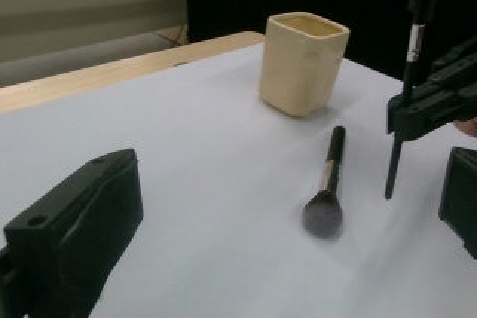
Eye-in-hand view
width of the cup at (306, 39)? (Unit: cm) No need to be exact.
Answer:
9 cm
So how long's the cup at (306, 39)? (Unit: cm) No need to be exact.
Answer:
13 cm
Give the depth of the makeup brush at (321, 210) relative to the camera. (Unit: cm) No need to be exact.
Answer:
26 cm
